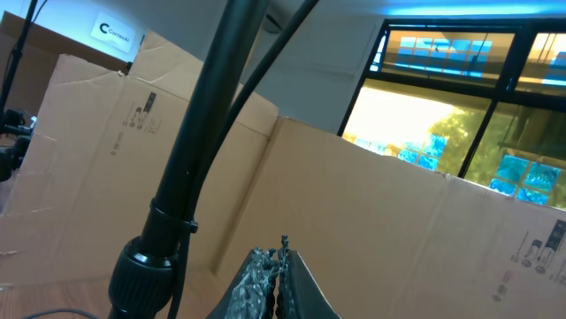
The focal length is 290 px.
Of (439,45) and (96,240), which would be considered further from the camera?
(439,45)

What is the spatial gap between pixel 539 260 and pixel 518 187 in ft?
7.362

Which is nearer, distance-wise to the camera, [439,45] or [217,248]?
[217,248]

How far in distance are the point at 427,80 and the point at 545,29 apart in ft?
3.103

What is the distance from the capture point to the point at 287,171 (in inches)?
46.08

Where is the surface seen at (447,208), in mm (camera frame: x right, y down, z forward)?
(453, 136, 772)

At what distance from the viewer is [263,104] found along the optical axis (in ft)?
4.178

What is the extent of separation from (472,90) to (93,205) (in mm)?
3089

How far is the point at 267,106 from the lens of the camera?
128.9 centimetres

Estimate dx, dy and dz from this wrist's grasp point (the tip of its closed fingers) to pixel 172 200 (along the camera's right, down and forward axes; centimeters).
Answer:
(-5.0, -1.5, 4.0)

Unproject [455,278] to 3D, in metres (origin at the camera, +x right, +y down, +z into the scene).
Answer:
(0.445, 0.306, 0.725)

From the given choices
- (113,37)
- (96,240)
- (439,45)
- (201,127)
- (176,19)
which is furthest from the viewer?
(176,19)

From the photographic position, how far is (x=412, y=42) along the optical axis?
123.20 inches

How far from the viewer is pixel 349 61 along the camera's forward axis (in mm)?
3363

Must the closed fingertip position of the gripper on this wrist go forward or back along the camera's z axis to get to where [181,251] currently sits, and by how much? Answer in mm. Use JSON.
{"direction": "forward", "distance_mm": 46}

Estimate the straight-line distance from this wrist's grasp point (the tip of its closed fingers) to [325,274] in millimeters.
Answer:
925

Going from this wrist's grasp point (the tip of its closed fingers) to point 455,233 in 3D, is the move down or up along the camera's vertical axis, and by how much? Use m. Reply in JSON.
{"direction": "down", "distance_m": 0.163}

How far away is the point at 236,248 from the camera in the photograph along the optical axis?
1.224 meters

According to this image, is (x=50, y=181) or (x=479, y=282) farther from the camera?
(x=50, y=181)

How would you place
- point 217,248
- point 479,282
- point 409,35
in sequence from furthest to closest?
point 409,35
point 217,248
point 479,282

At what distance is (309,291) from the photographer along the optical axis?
6.4cm

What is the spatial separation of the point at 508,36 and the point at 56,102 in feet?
11.103

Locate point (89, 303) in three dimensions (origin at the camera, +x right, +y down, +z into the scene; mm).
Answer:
(-582, 443, 868)

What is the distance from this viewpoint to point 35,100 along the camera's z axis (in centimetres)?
218.0

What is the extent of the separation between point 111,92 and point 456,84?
2984mm

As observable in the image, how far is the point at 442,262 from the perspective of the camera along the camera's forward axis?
75.0 cm

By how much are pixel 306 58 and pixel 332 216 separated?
10.550ft
